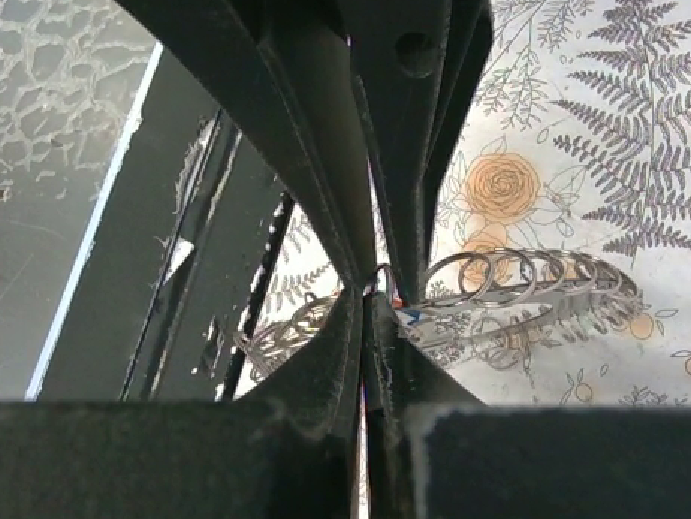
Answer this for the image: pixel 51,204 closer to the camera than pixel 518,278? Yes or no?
No

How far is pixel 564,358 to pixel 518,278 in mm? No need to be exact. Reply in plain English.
Straight-line distance, pixel 564,358 to pixel 518,278: 45 mm.

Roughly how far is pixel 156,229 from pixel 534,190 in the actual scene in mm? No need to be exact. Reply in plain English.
As the crow flies, pixel 156,229 to pixel 534,190 is 227 mm.

